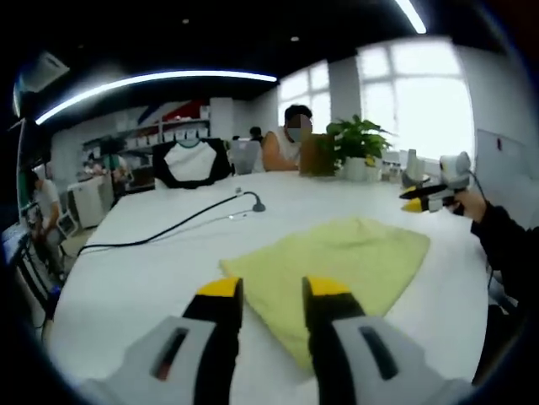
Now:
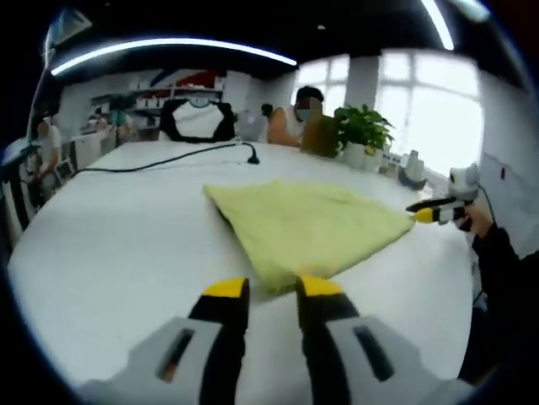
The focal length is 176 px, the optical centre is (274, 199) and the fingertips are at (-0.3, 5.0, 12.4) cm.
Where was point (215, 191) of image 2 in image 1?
[231, 265]
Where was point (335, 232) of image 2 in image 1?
[359, 287]
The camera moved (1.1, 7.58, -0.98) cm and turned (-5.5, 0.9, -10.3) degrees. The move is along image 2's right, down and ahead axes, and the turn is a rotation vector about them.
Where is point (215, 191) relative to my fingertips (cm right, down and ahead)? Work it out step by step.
Match in image 1: (231, 265)
Lens distortion: too large to triangulate
Depth by eye ≈ 26.2 cm
Right of the camera ≈ -9.2 cm
Down from the camera ≈ -1.2 cm
From the fingertips = (right, down, depth) - fingertips = (-9.2, -1.2, 26.2) - (-0.3, 5.0, 12.4) = (-8.9, -6.2, 13.8) cm
Is that point where the fingertips would close? no
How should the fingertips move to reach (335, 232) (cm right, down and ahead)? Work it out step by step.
Match in image 1: (359, 287)
Lens distortion: too large to triangulate
Depth by eye ≈ 22.0 cm
Right of the camera ≈ 8.0 cm
Down from the camera ≈ 4.3 cm
From the fingertips = (right, down, depth) - fingertips = (8.0, 4.3, 22.0) - (-0.3, 5.0, 12.4) = (8.3, -0.7, 9.6) cm
Is that point where the fingertips would close? no
